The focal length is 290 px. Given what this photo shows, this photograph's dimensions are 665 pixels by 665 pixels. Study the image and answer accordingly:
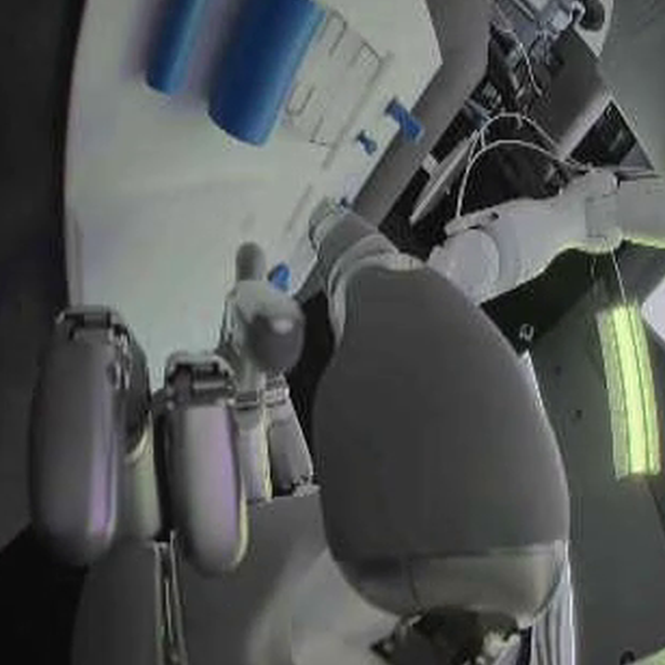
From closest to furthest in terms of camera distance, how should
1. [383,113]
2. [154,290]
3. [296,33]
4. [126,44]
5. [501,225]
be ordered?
1. [126,44]
2. [296,33]
3. [154,290]
4. [383,113]
5. [501,225]

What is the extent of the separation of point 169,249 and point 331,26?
0.472ft

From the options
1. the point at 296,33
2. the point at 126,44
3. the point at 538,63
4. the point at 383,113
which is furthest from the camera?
the point at 538,63

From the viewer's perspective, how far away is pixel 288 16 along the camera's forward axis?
8.9cm

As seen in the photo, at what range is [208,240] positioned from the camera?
0.641 feet

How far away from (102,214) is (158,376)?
18.3 cm

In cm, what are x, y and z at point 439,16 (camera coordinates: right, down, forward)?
(11.3, -25.9, 22.0)

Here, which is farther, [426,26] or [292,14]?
[426,26]

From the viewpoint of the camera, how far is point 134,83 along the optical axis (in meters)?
0.080

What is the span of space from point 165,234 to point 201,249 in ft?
0.143

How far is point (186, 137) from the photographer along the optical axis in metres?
0.120

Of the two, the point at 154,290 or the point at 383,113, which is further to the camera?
the point at 383,113

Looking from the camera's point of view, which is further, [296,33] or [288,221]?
[288,221]

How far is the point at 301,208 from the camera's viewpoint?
0.952 ft

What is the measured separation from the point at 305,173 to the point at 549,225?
425 millimetres

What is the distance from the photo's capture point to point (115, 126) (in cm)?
8.5

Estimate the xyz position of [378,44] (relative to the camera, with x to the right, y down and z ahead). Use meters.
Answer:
(0.039, -0.183, 0.186)

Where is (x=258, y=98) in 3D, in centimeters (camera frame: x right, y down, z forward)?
(-3.2, -8.1, 10.7)

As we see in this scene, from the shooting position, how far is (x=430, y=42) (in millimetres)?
248

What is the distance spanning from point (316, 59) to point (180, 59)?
0.092m

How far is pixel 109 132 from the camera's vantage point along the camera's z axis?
0.084m

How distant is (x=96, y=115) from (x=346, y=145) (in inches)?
8.98

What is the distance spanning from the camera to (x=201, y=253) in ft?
0.651
